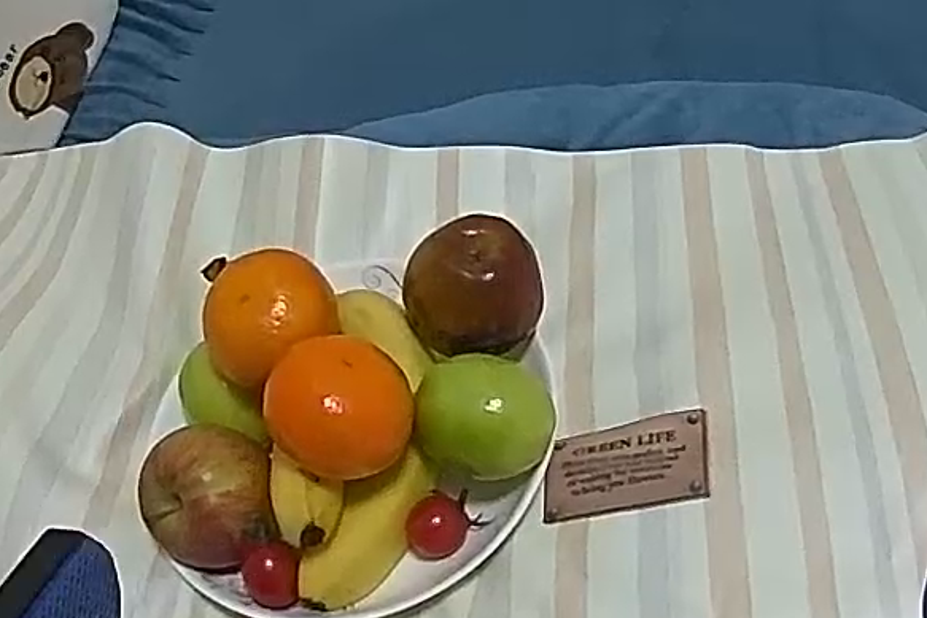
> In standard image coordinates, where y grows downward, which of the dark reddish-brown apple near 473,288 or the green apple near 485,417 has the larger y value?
The green apple.
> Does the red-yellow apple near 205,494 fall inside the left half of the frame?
Yes.
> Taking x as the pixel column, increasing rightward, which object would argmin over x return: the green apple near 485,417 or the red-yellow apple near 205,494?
The red-yellow apple.
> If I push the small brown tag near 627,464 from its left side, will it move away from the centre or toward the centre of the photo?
Away from the centre.
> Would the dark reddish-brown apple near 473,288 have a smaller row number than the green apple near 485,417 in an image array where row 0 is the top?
Yes.
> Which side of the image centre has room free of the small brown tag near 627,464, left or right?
Left.
